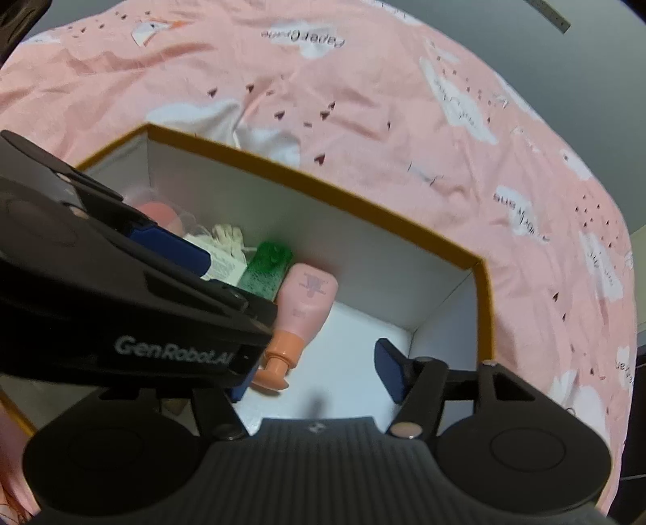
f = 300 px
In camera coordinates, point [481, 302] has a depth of 18.7 cm.
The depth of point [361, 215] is 21.6 cm.
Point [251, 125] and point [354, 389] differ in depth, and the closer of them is point [354, 389].
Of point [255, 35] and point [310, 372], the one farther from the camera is point [255, 35].
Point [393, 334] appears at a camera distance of 27.5 cm.
